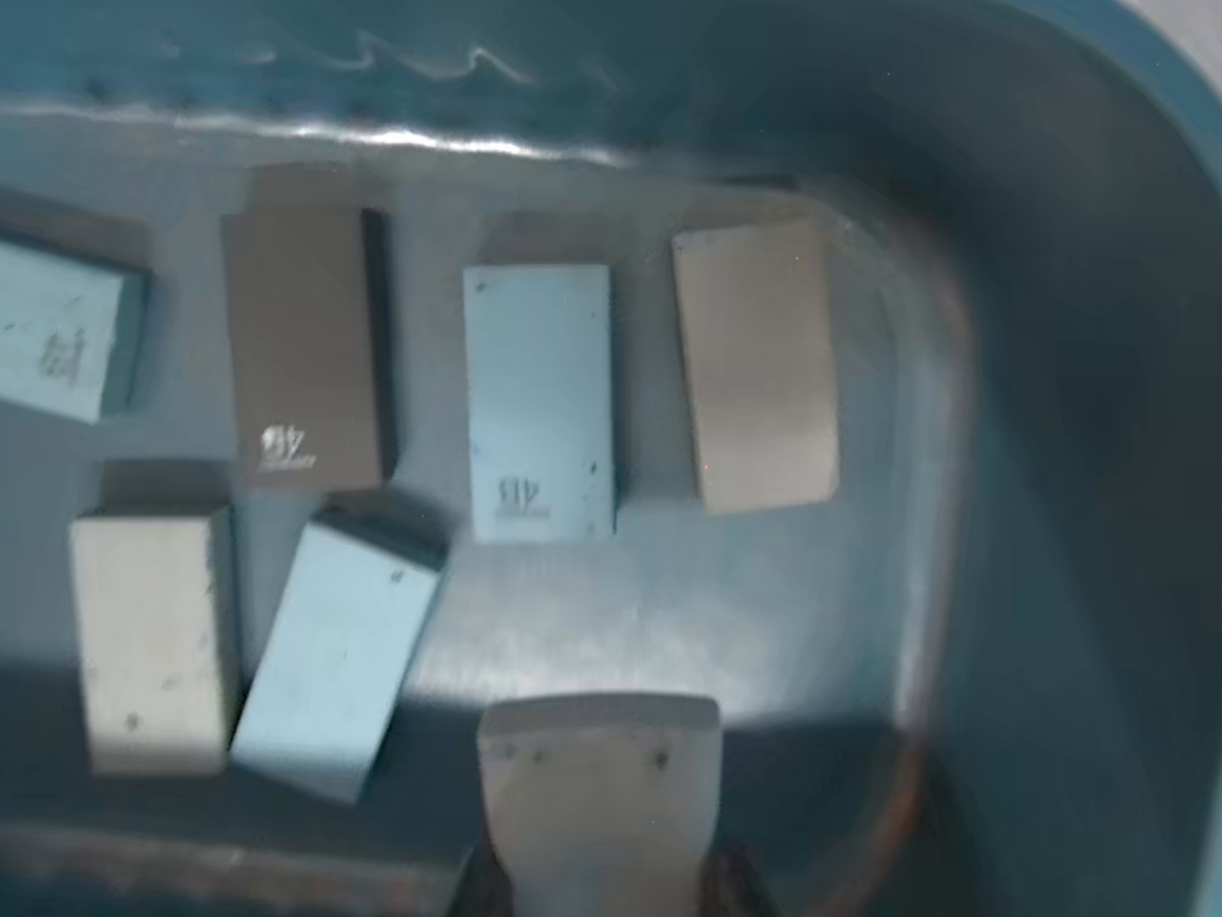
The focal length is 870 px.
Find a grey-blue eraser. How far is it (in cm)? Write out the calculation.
Pixel: (534, 310)
Endpoints: (468, 405), (611, 402)
Size in the image = sqrt((611 - 468)^2 + (405 - 402)^2) = 143 px
Physical size: about 2.4 cm
Distance from the camera = focal length * physical size / size in the image = 870 * 2.4 / 143 = 14.6 cm
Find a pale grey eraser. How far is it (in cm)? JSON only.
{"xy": [9, 322], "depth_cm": 14.6}
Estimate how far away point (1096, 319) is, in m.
0.116
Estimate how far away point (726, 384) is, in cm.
14.6
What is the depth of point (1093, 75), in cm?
9.0
